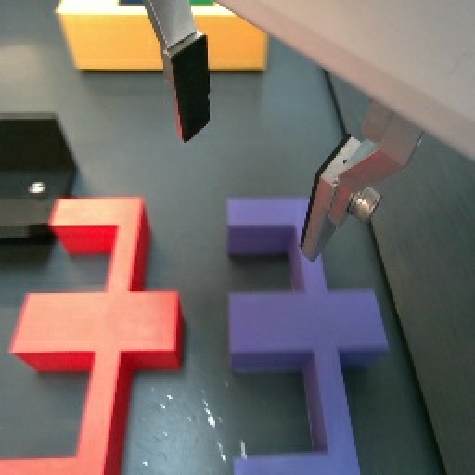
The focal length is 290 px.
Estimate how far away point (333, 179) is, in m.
0.112
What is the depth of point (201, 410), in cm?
19.0
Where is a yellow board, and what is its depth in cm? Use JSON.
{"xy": [102, 36], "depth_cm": 32.7}
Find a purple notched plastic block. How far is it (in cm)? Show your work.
Position in the image: (312, 331)
Endpoints: (230, 337), (384, 335)
Apparent span = √((384 - 230)² + (337 - 335)²) = 154 px
True span ≈ 9.9 cm
Distance from the camera = focal length × true span / apparent span = 290 × 9.9 / 154 = 18.6 cm
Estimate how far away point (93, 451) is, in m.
0.153
